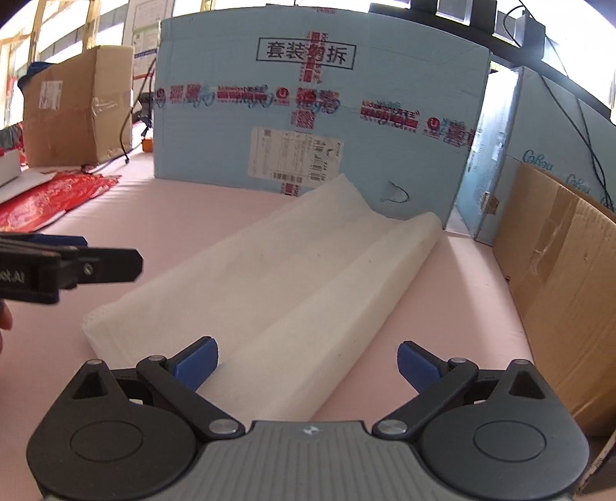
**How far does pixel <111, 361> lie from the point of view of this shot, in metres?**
0.132 m

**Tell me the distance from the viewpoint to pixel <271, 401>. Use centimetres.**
14.2 cm

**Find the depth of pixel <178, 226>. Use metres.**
0.297 m

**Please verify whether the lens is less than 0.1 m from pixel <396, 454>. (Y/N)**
Y

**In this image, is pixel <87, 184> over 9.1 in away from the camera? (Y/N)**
Y

